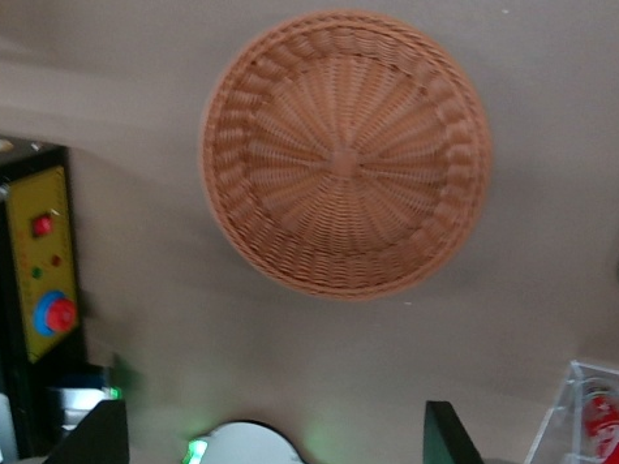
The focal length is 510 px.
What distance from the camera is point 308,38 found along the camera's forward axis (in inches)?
19.27

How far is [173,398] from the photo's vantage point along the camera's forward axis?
29.24 inches

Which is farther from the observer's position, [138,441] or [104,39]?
[138,441]

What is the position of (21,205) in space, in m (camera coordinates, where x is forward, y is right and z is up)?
(0.562, -0.318, 0.029)

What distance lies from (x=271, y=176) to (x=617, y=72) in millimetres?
360

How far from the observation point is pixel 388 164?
54.0 cm

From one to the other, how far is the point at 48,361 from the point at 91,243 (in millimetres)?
162

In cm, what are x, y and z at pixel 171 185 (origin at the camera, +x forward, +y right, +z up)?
(62.0, -16.8, 5.6)

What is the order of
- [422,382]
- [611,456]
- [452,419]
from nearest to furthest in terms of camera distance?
[452,419] < [611,456] < [422,382]

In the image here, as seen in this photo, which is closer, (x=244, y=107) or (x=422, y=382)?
(x=244, y=107)

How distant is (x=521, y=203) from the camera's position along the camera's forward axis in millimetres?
538

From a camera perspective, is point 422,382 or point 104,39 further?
point 422,382

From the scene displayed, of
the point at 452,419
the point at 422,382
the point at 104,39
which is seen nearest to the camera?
the point at 452,419

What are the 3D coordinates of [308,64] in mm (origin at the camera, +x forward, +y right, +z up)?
(522, -1, 171)

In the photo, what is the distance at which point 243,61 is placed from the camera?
0.496 m

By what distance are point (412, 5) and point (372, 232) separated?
0.769 ft

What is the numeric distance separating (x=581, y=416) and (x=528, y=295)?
148 mm

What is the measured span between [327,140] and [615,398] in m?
0.437

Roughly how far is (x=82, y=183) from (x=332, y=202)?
0.325 metres

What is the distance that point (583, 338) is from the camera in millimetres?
576

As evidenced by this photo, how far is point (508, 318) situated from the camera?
23.10 inches

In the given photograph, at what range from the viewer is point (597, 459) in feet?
1.677

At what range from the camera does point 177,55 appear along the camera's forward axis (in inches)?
22.12
